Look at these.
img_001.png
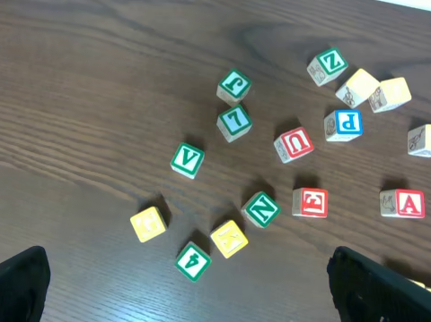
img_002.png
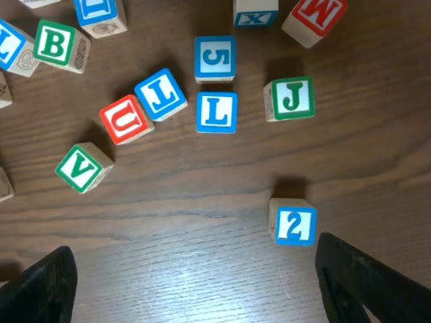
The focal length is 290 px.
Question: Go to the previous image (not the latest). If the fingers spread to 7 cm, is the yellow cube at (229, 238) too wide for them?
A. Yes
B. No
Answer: B. No

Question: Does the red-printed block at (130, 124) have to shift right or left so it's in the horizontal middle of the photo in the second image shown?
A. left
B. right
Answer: B. right

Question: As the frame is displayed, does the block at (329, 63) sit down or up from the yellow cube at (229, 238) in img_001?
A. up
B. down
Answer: A. up

